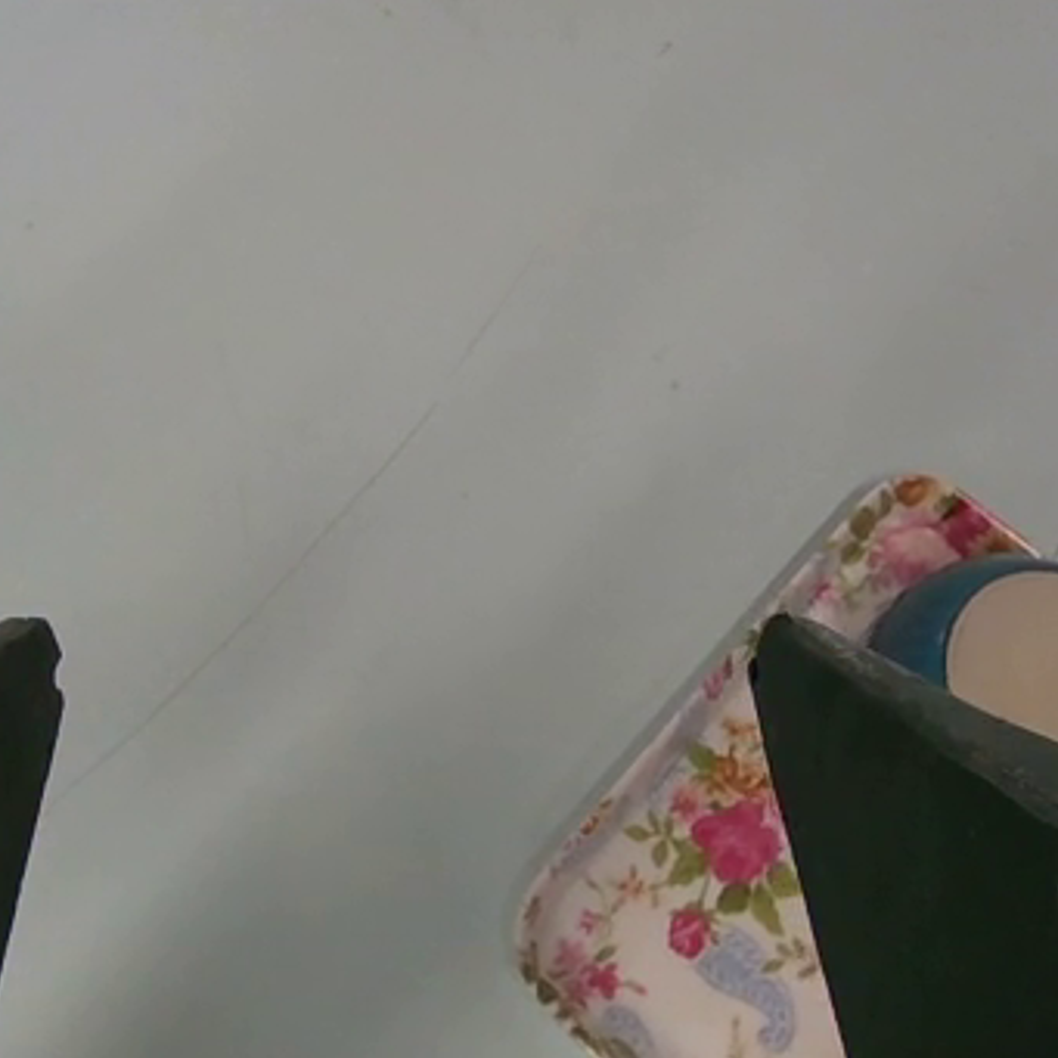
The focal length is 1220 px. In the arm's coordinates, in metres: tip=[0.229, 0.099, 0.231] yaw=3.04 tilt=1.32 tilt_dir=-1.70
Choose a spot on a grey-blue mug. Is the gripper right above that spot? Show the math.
Grey-blue mug: pixel (1025, 637)
Going straight down, the gripper lands at: (359, 885)
Offset right in the picture ≈ 0.174 m
Offset up in the picture ≈ 0.055 m
Picture right, in the arm's axes = (cos(yaw), sin(yaw)) = (cos(3.04), sin(3.04)) = (-0.995, 0.101)
Picture up, in the arm's axes = (-sin(yaw), cos(yaw)) = (-0.101, -0.995)
Move = offset right × picture right + offset up × picture up = 0.174 × (-0.995, 0.101) + 0.055 × (-0.101, -0.995) = (-0.179, -0.037) m
Target = tip + move = (0.229, 0.099) + (-0.179, -0.037) = (0.050, 0.062) m
Length of the move = √((-0.179)² + (-0.037)²) = 0.183 m
Lined up (within 0.02 m)? 0.183 ≥ 0.02, so no
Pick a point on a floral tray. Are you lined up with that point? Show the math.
Floral tray: pixel (665, 941)
Going straight down, the gripper lands at: (359, 885)
Offset right in the picture ≈ 0.087 m
Offset up in the picture ≈ -0.015 m
Picture right, in the arm's axes = (cos(yaw), sin(yaw)) = (cos(3.04), sin(3.04)) = (-0.995, 0.101)
Picture up, in the arm's axes = (-sin(yaw), cos(yaw)) = (-0.101, -0.995)
Move = offset right × picture right + offset up × picture up = 0.087 × (-0.995, 0.101) + (-0.015) × (-0.101, -0.995) = (-0.085, 0.024) m
Target = tip + move = (0.229, 0.099) + (-0.085, 0.024) = (0.144, 0.123) m
Length of the move = √((-0.085)² + 0.024²) = 0.088 m
Lined up (within 0.02 m)? 0.088 ≥ 0.02, so no
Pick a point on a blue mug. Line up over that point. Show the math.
Blue mug: pixel (913, 637)
Going straight down, the gripper lands at: (359, 885)
Offset right in the picture ≈ 0.147 m
Offset up in the picture ≈ 0.057 m
Picture right, in the arm's axes = (cos(yaw), sin(yaw)) = (cos(3.04), sin(3.04)) = (-0.995, 0.101)
Picture up, in the arm's axes = (-sin(yaw), cos(yaw)) = (-0.101, -0.995)
Move = offset right × picture right + offset up × picture up = 0.147 × (-0.995, 0.101) + 0.057 × (-0.101, -0.995) = (-0.152, -0.042) m
Target = tip + move = (0.229, 0.099) + (-0.152, -0.042) = (0.077, 0.057) m
Length of the move = √((-0.152)² + (-0.042)²) = 0.158 m
Already lined up (within 0.02 m)? 0.158 ≥ 0.02, so no
